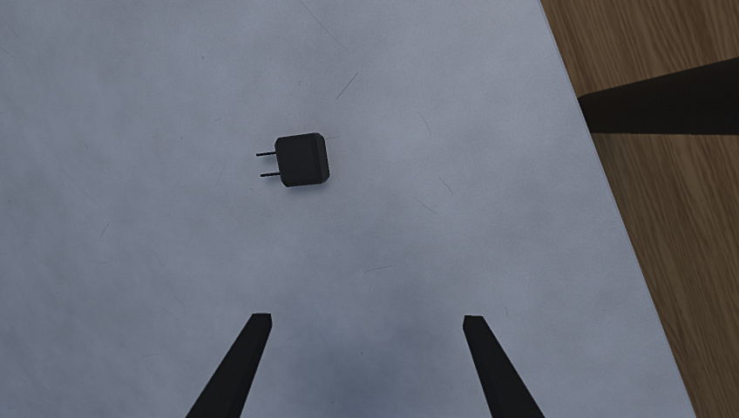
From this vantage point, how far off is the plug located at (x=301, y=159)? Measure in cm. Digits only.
17.5

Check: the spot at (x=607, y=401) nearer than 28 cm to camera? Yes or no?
yes

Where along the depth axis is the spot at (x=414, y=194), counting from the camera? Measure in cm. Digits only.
18.6

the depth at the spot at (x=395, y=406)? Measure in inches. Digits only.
8.9

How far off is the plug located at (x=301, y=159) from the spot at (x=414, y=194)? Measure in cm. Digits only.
7.0

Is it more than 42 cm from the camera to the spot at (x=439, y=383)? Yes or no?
no

